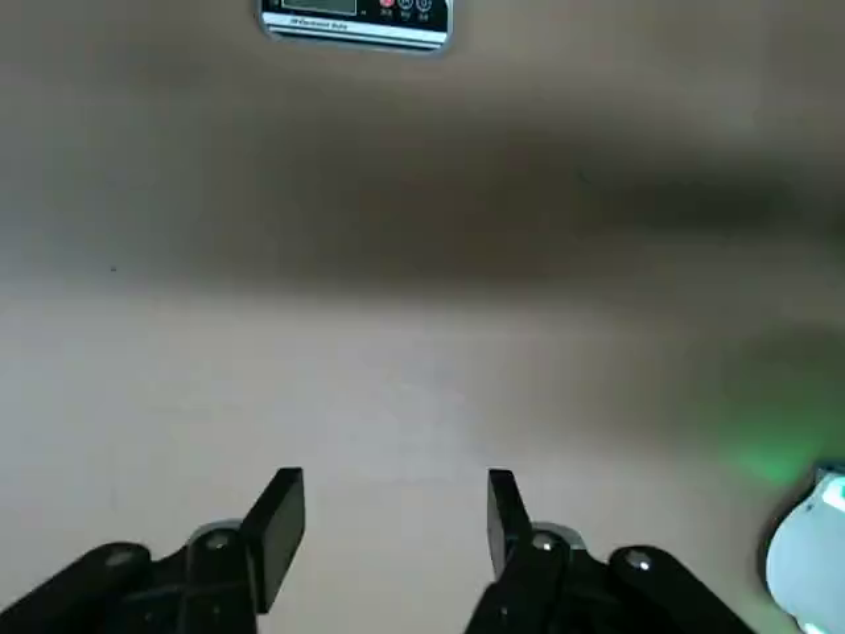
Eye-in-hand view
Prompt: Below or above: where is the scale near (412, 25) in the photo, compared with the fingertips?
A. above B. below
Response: A.

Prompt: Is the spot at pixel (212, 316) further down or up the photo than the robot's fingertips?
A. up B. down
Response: A.

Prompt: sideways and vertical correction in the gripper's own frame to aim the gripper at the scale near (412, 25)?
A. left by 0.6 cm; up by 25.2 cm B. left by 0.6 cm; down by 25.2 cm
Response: A.

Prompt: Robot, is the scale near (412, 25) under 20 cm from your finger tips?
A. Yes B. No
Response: B.

